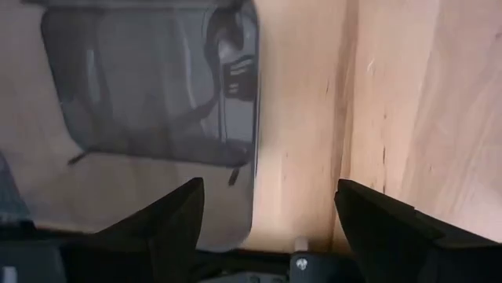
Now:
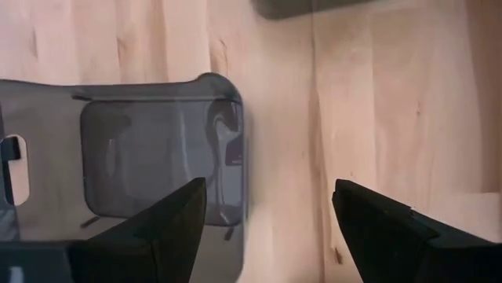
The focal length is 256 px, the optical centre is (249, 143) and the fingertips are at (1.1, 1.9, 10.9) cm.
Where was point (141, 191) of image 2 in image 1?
[132, 123]
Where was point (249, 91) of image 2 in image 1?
[266, 6]
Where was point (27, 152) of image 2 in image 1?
out of view
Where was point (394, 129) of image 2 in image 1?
[454, 59]
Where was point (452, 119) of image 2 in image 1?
out of view
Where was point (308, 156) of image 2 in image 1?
[334, 90]
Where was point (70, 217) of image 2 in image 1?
[55, 152]
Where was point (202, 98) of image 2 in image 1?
[201, 6]
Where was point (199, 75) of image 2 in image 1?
out of view
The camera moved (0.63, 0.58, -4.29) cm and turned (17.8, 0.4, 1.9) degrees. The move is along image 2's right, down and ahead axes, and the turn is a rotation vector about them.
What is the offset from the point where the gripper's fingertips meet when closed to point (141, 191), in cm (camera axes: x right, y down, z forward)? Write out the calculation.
Match in image 1: (132, 123)
Lens distortion: small
Without the rotation = (132, 123) rotated by (-17.8, -0.4, -1.9) degrees = (127, 208)
Shift in y = 208 - 191 = 17 px
Pixels from centre = 208 - 143 = 65 px
Depth = (focal length · move down - pixels from centre · move ahead) / shift = (256 · 0.58 - 65 · (-4.29)) / 17 = (148.48 - (-278.85)) / 17 = 427.33 / 17 = 25.1 cm
Right of the camera = (x - centre x) · depth / focal length = (141 - 249) · 25.1 / 256 = -10.6 cm
Down from the camera = (y - centre y) · depth / focal length = (191 - 143) · 25.1 / 256 = 4.7 cm
Offset = (right, down, depth) - fingertips = (-10.6, 4.7, 25.1) - (1.1, 1.9, 10.9) = (-11.7, 2.8, 14.2) cm
Would the fingertips close on that exact spot? no
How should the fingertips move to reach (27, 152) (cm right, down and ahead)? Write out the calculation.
Match in image 1: out of view, so can't triangulate
Estimated depth ≈ 24.1 cm
Right of the camera ≈ -21.2 cm
Down from the camera ≈ 0.9 cm
Offset = (right, down, depth) - fingertips = (-21.2, 0.9, 24.1) - (1.1, 1.9, 10.9) = (-22.3, -1.0, 13.2) cm
Would the fingertips close on that exact spot? no
